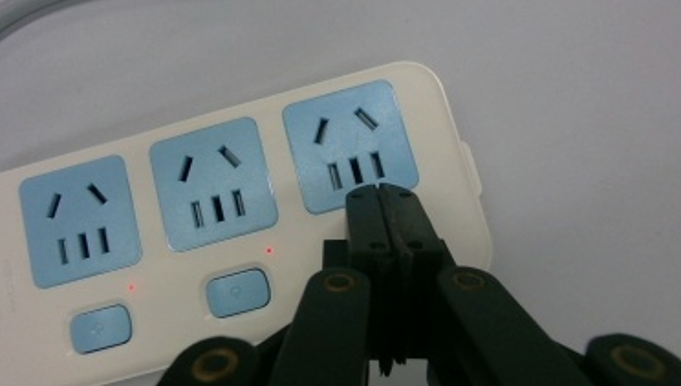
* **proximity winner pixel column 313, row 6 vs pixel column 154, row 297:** Pixel column 154, row 297
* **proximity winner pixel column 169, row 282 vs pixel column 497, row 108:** Pixel column 169, row 282
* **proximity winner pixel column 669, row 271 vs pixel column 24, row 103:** Pixel column 669, row 271
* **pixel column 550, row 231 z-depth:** 5.5 inches
